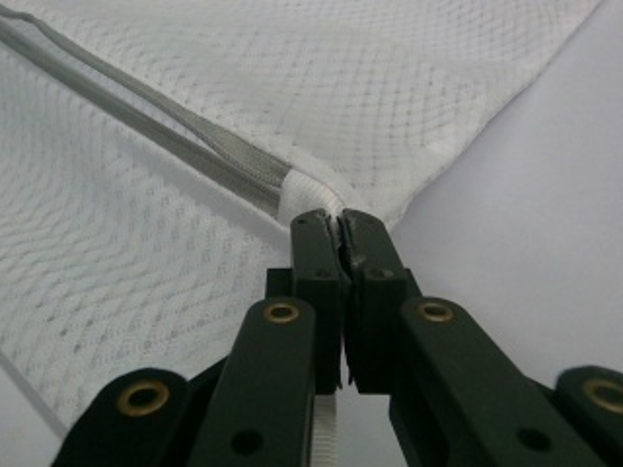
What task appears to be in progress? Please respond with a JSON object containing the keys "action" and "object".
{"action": "gripping at the end of the zipper", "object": "white mesh item with a grey zipper"}
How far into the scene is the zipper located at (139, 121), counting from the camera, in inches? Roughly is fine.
It's 6 inches away.
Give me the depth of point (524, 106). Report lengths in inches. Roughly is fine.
That's 8 inches.
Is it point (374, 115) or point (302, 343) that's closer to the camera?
Going with point (302, 343).
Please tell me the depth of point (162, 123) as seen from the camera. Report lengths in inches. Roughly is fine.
It's roughly 6 inches from the lens.
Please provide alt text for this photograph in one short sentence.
A black gripper closes at the end of a grey zipper on a white mesh item.
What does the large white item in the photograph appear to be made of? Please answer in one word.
Fabric
